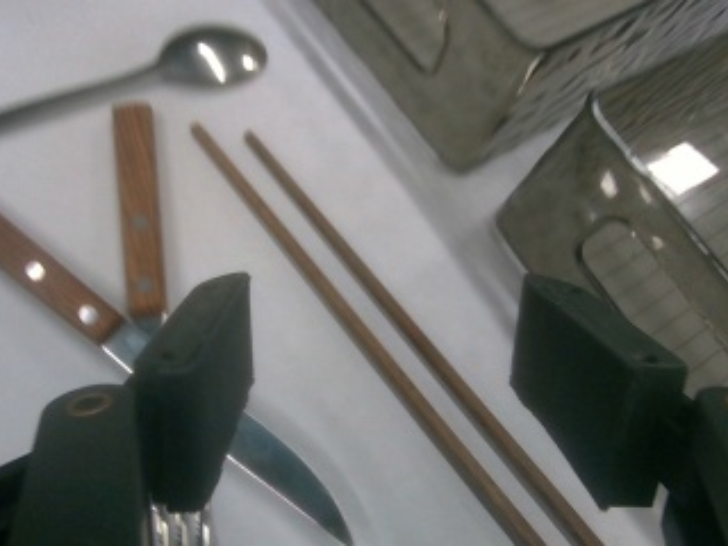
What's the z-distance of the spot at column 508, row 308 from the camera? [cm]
21.4 centimetres
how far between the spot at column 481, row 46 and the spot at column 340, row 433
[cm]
14.9 centimetres
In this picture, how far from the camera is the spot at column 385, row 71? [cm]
23.6 centimetres
